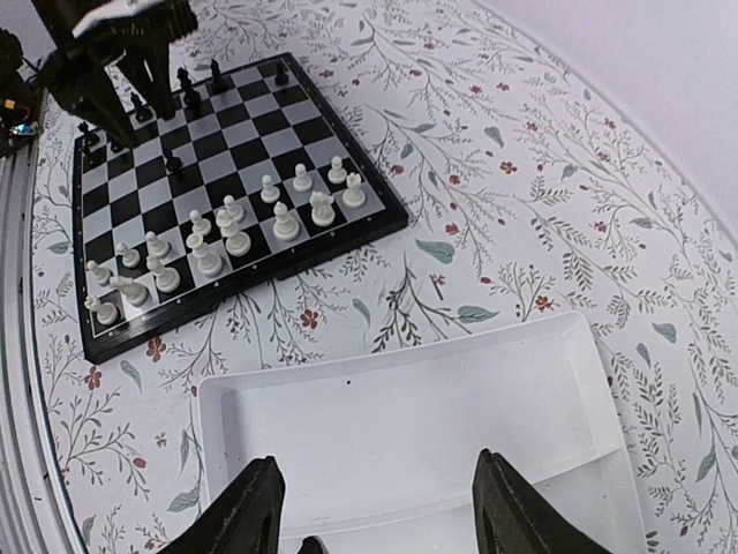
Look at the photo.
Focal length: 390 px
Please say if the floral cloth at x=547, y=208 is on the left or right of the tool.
right

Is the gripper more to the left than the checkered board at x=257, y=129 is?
no

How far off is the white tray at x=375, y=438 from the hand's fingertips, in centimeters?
15.8 cm

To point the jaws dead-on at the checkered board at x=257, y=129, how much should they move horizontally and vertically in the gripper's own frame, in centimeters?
left: 10.8 cm and up: 6.4 cm

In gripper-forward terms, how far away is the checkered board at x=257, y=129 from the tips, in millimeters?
312 mm

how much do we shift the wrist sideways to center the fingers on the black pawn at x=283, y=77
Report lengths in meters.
left: 0.095 m

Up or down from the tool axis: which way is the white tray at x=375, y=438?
down

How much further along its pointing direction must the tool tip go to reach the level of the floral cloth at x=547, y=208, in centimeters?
26.7 cm

